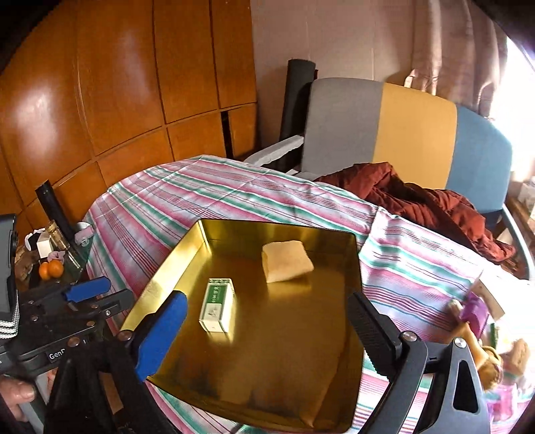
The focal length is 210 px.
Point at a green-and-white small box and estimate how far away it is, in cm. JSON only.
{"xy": [219, 308], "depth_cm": 23.5}
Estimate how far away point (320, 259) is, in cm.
33.1
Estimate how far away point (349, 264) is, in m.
0.292
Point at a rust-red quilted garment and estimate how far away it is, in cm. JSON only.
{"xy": [428, 197], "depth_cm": 43.8}
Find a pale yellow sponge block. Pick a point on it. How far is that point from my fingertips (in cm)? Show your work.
Where the fingertips would meet: at (268, 290), depth ~ 12.9 cm
Pale yellow sponge block: at (287, 256), depth ~ 29.8 cm
Forward = object depth - fingertip depth = 29.8 - 12.9 = 16.9 cm
Right of the fingertips ~ 2.9 cm
Down from the fingertips ~ -0.3 cm
Distance = sqrt(forward**2 + right**2 + down**2) = sqrt(16.9**2 + 2.9**2 + (-0.3)**2) = 17.1 cm
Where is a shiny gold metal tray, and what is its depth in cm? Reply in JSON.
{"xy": [161, 280], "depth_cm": 27.1}
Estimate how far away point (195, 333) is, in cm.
24.4
